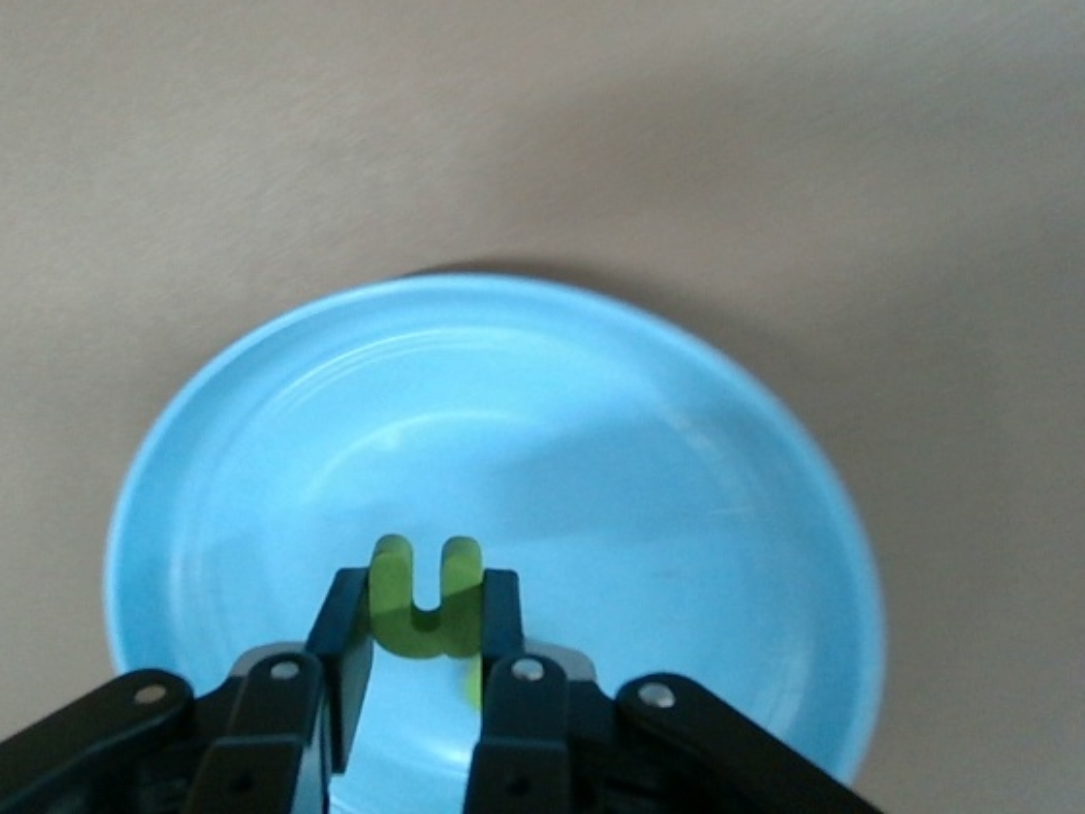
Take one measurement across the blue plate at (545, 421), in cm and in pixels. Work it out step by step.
Physical size ≈ 17.7 cm
Edge pixels: (140, 455), (868, 553)
Size in the image = √((868 − 140)² + (553 − 455)²) = 735 px
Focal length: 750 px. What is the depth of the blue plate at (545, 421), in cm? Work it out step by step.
Depth = focal length × physical size ÷ size in the image = 750 × 17.7 ÷ 735 = 18.1 cm
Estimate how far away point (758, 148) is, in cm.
18.1
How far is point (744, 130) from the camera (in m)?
0.181
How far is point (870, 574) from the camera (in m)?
0.172
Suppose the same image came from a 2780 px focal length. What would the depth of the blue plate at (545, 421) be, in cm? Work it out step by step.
Depth = focal length × physical size ÷ size in the image = 2780 × 17.7 ÷ 735 = 66.9 cm
